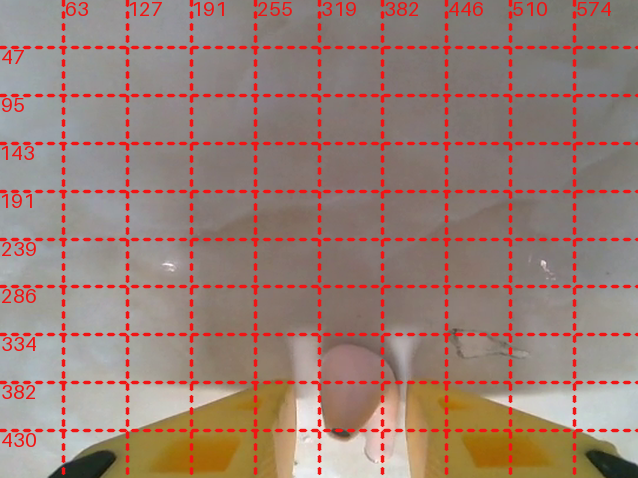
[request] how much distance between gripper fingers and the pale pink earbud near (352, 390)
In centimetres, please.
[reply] 0.8 cm
